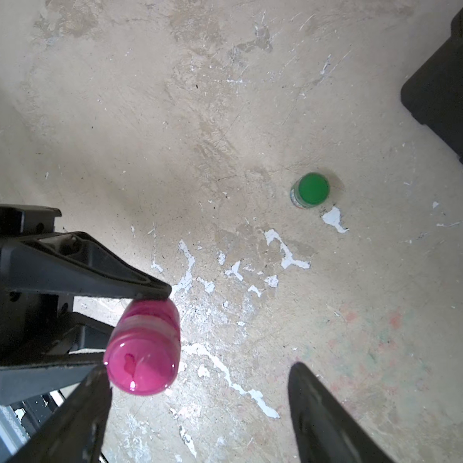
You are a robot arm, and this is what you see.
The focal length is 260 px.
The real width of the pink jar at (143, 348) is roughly 3.2 centimetres.
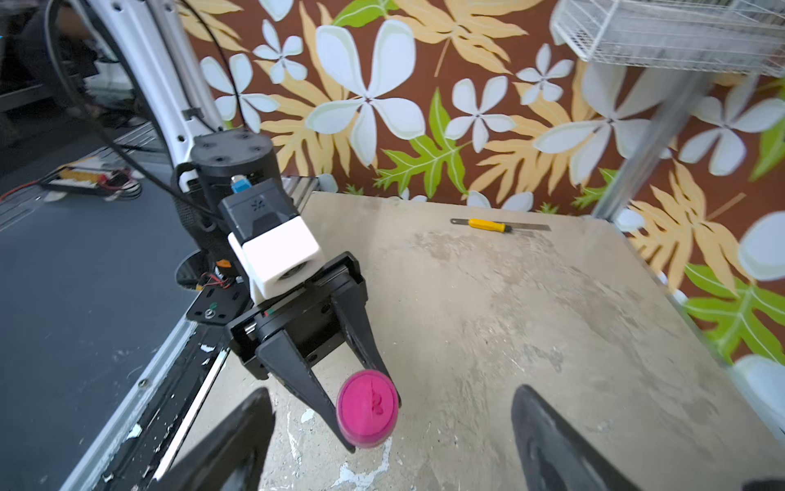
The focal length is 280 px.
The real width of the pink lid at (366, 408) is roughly 3.2 centimetres.
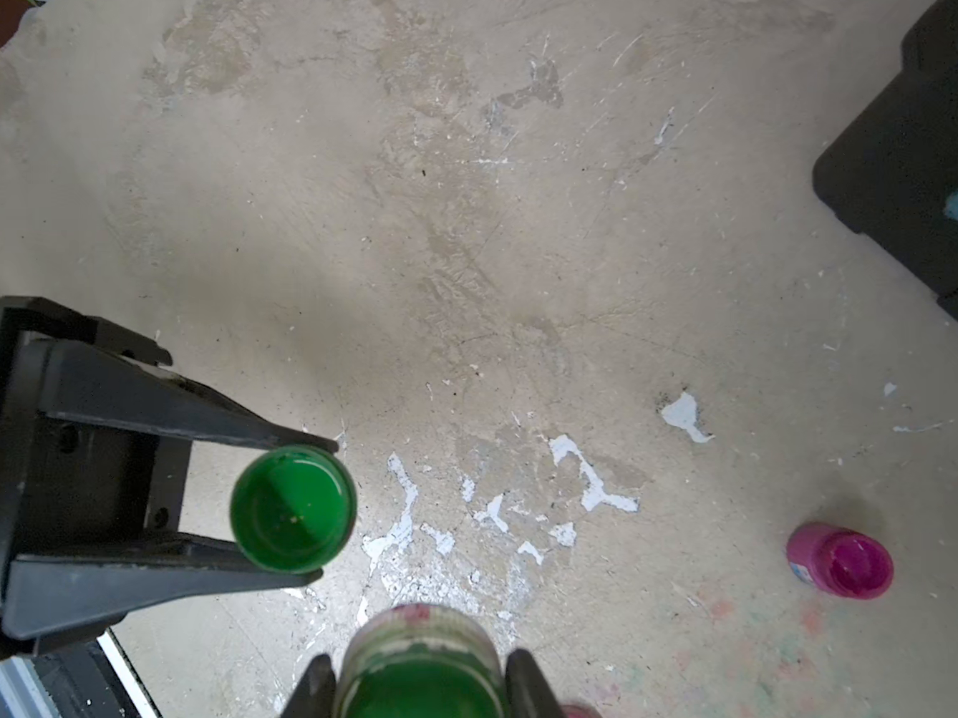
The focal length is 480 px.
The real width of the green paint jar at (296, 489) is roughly 3.2 centimetres.
